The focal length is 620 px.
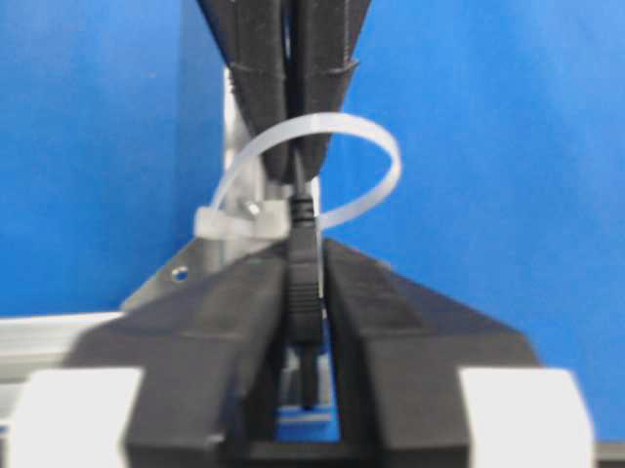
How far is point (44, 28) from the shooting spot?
0.261 meters

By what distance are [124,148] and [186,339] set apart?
17.8cm

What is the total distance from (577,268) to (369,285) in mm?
138

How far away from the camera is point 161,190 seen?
0.226 metres

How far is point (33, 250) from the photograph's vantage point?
0.215 meters

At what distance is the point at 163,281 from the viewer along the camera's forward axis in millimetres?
186

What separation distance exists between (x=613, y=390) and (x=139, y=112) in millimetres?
193

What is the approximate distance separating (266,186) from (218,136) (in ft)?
0.177

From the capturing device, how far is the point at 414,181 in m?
0.226

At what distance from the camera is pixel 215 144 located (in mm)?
234

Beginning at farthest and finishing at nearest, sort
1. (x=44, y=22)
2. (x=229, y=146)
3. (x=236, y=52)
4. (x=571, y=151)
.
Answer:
1. (x=44, y=22)
2. (x=571, y=151)
3. (x=229, y=146)
4. (x=236, y=52)

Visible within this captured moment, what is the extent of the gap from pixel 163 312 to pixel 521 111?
0.648 feet

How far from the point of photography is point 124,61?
0.253 metres

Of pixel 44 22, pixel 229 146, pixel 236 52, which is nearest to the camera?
pixel 236 52

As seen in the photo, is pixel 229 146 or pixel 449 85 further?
pixel 449 85

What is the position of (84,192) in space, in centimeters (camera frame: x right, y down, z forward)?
(-7.9, -1.4, 22.6)

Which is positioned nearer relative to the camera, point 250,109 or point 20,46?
point 250,109

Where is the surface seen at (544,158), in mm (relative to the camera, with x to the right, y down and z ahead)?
(90, -27, 230)

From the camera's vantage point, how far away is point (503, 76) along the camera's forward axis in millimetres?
247

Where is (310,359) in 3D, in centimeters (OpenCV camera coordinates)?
(0.2, 2.6, 12.7)

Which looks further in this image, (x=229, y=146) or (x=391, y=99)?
(x=391, y=99)

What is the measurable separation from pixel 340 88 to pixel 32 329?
0.107 metres

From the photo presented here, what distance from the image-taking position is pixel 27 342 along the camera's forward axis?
17.1cm
